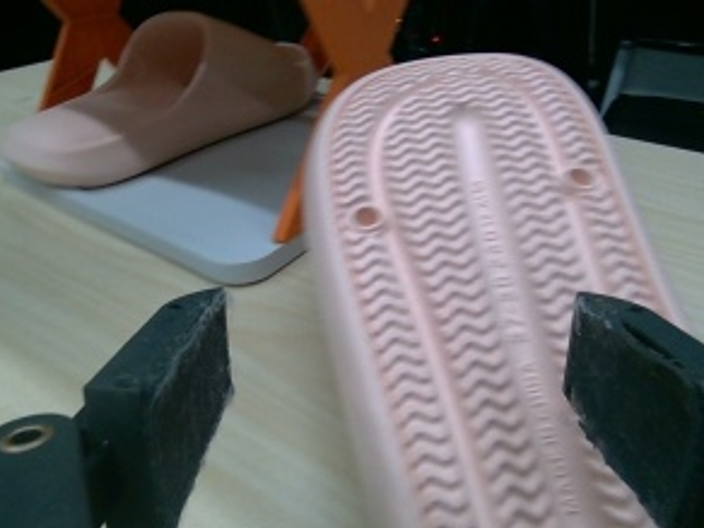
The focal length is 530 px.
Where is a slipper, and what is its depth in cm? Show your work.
Position in the image: (208, 80)
Edge pixels: (3, 151), (276, 43)
Size in pixels = √((276 − 3)² + (151 − 43)²) = 294 px
True size ≈ 20.6 cm
Distance from the camera = focal length × true size / size in pixels = 530 × 20.6 / 294 = 37.1 cm
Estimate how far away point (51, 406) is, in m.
0.201
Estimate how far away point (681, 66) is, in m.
1.642
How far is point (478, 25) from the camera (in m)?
1.647
